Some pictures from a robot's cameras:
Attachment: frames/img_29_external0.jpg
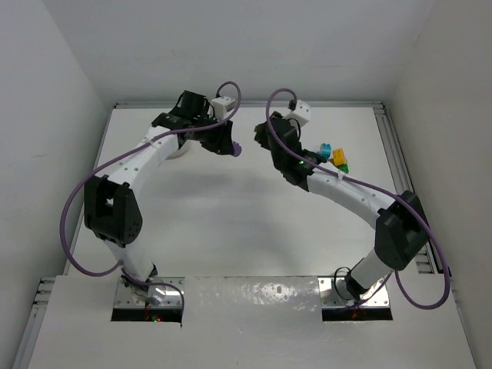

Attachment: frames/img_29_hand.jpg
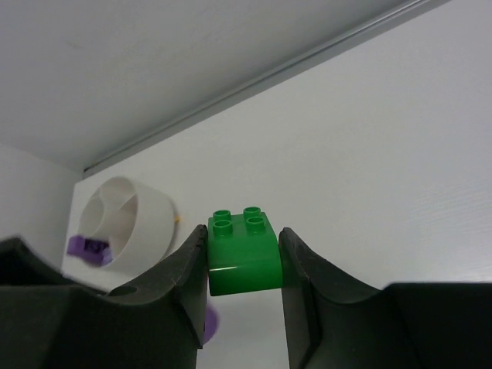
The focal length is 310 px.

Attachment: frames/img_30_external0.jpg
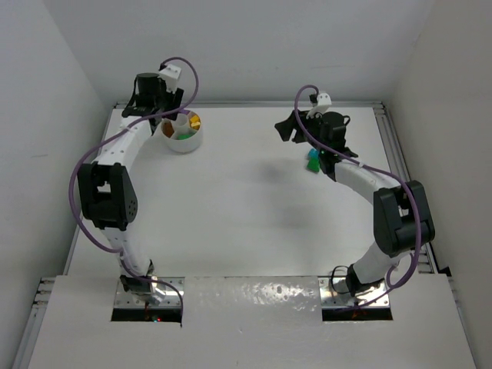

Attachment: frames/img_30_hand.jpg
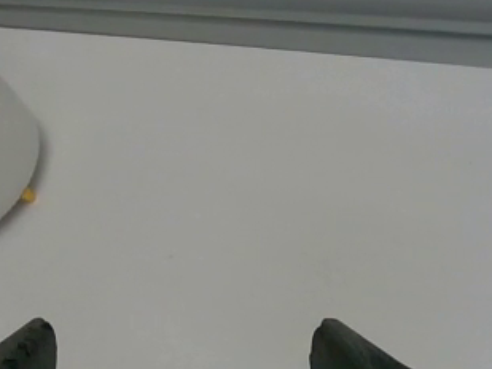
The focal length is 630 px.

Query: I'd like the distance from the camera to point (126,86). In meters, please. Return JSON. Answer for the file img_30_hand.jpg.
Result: {"result_m": 0.523}
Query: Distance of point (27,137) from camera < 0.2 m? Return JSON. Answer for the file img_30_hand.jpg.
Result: {"result": false}
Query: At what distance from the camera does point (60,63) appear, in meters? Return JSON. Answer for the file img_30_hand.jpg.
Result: {"result_m": 0.568}
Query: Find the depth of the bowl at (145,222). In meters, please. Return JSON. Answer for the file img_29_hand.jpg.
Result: {"result_m": 0.438}
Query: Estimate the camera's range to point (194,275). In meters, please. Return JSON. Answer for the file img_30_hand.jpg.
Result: {"result_m": 0.403}
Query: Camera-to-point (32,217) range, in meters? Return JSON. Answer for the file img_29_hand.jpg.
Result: {"result_m": 0.717}
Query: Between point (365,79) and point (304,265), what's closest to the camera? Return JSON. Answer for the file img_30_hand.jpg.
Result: {"result": "point (304,265)"}
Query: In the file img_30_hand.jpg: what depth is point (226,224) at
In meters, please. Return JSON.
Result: {"result_m": 0.418}
